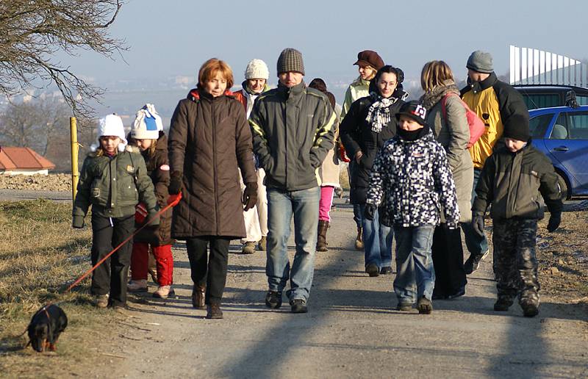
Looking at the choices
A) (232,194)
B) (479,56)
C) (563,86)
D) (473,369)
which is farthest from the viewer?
(563,86)

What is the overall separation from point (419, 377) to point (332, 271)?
8.23 metres

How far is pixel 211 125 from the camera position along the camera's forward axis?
14578 millimetres

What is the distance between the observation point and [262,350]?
12578 mm

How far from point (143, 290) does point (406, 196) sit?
115 inches

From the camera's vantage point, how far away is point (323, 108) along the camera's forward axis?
608 inches

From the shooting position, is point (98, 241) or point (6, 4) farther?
point (6, 4)

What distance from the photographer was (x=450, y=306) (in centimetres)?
1575

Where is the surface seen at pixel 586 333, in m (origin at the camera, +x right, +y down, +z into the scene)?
(2.02, 0.99, 13.66)

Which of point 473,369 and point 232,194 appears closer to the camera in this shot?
point 473,369

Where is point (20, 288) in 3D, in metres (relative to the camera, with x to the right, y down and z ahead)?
(-2.32, 0.84, 16.89)

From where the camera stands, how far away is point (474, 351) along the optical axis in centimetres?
1244

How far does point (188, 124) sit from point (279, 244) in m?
1.46

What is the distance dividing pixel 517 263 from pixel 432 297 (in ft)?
4.66

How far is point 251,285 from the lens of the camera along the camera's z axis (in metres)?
17.8

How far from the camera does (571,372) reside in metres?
11.4

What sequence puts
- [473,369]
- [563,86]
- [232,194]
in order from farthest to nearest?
[563,86], [232,194], [473,369]

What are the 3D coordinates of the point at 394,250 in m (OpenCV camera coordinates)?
(1.19, 0.72, 23.58)

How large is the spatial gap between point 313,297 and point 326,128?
1815mm

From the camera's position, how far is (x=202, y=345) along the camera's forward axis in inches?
510

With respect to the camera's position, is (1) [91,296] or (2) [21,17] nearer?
(1) [91,296]

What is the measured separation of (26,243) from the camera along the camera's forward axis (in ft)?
88.1

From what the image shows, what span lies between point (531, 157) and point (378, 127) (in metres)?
2.73
